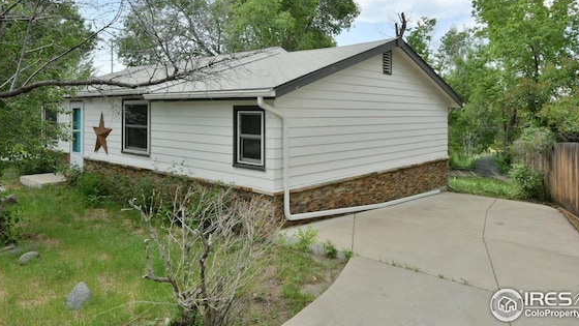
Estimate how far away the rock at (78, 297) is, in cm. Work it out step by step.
Opposite edges: (87, 286), (67, 307)
Physical size: about 29.4 cm
Apparent size = sqrt((87 - 67)^2 + (307 - 286)^2) = 29 px
Focal length: about 380 px
Distance from the camera = focal length * physical size / apparent size = 380 * 29.4 / 29 = 385.2 cm
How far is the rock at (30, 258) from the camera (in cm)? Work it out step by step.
Opposite edges: (17, 262), (39, 252)
Physical size: about 31.7 cm
Apparent size = sqrt((39 - 17)^2 + (262 - 252)^2) = 24 px
Distance from the camera = focal length * physical size / apparent size = 380 * 31.7 / 24 = 501.9 cm
